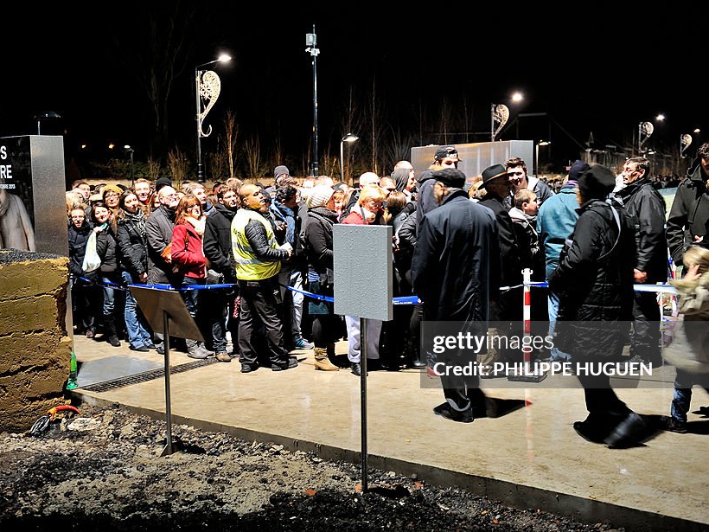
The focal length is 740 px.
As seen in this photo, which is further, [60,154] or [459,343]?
[60,154]

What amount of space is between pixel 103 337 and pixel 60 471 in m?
5.02

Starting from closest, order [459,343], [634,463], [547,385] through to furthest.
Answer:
1. [634,463]
2. [459,343]
3. [547,385]

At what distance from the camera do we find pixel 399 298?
27.6 feet

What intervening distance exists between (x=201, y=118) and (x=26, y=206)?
781 inches

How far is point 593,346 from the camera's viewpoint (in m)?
5.76

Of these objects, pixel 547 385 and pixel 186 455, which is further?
pixel 547 385

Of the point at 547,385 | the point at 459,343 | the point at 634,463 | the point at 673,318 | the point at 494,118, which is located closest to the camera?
the point at 634,463

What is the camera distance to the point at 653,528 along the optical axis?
4505mm

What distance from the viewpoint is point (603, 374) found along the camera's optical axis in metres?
5.79

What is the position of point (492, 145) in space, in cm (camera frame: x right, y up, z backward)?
(246, 215, -1335)

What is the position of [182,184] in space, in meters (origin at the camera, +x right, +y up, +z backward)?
(-2.72, 1.29, -11.67)

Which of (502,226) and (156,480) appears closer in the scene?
(156,480)

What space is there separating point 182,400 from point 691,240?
6.30 metres

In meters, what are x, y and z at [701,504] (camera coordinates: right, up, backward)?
(2.13, -1.47, -4.62)

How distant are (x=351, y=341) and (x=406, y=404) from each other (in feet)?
5.03

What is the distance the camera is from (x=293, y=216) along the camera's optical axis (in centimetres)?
993

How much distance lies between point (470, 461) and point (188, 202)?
5198 mm

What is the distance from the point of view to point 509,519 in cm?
486

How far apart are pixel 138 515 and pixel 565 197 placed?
533 centimetres

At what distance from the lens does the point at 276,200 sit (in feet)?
32.8

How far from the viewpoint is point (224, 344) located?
937 centimetres

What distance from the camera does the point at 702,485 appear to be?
493cm
